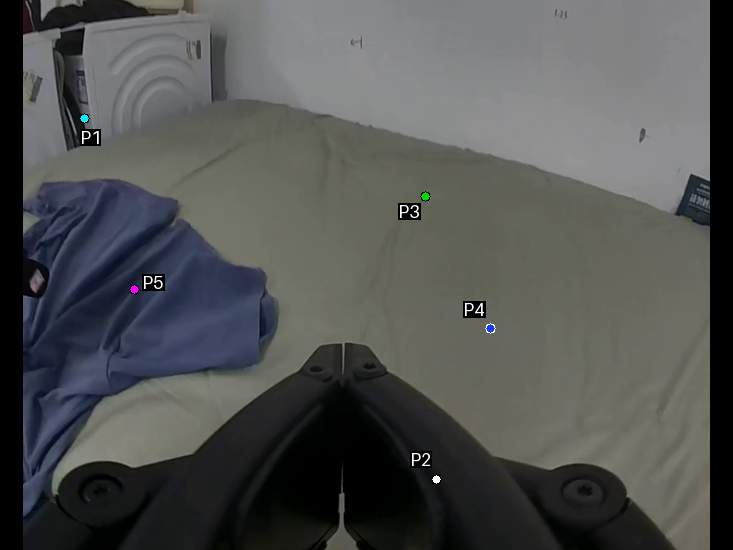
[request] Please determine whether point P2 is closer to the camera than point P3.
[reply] yes
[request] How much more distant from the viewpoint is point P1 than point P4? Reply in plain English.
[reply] 14.6 in more distance.
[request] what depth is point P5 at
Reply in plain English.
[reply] I'd estimate 15.2 in.
